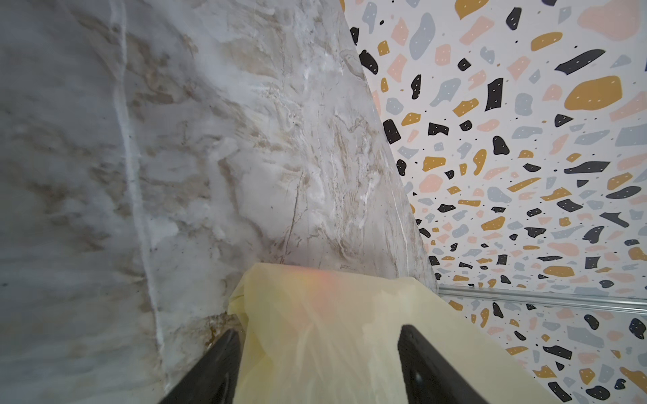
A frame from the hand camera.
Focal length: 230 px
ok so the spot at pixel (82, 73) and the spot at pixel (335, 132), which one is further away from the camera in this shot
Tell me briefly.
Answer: The spot at pixel (335, 132) is farther.
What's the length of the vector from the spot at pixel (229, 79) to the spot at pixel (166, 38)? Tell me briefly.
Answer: It's about 4.6cm.
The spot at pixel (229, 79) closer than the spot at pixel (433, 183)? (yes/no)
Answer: yes
